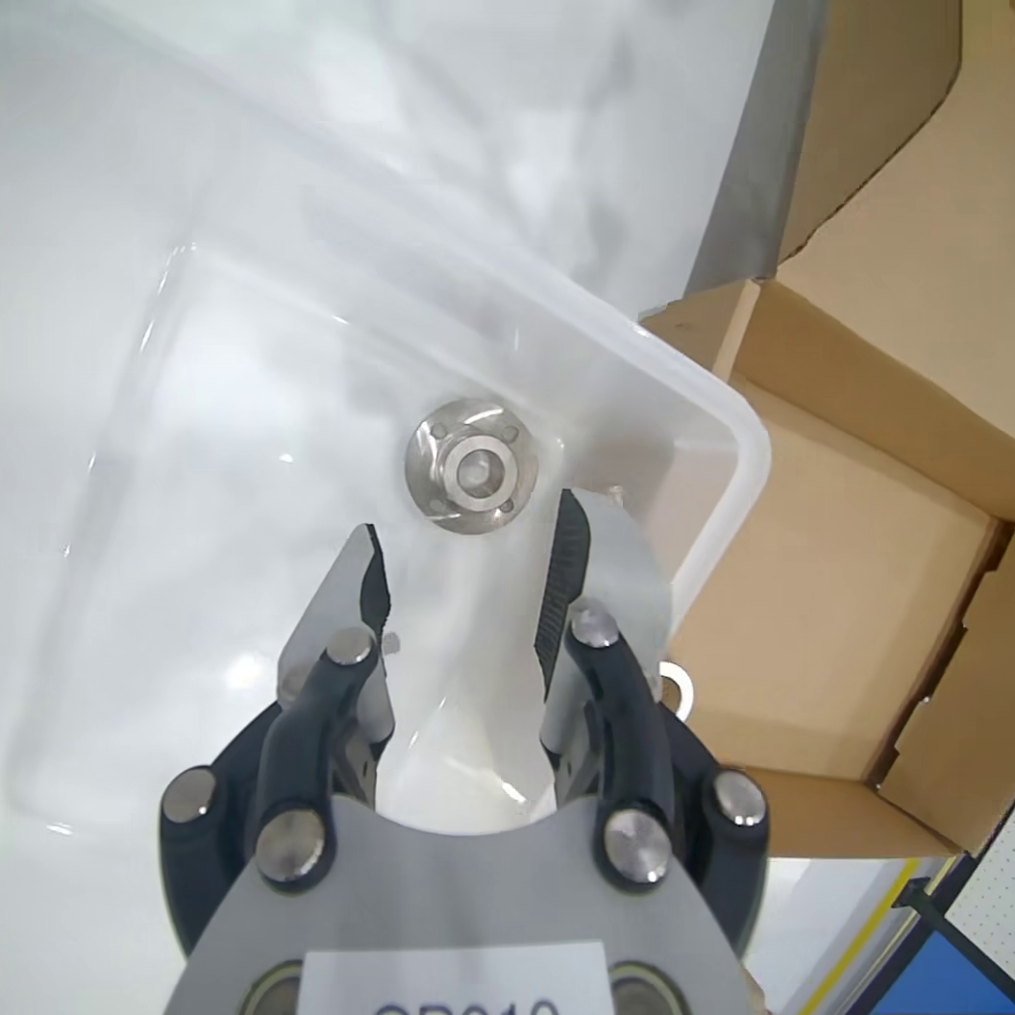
depth to the silver flanged hub @ (472, 459) (cm): 21
width of the silver flanged hub @ (472, 459) in scene (cm): 6
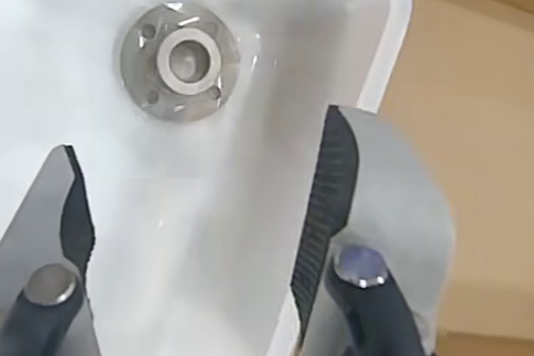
depth to the silver flanged hub @ (178, 58) (cm): 26
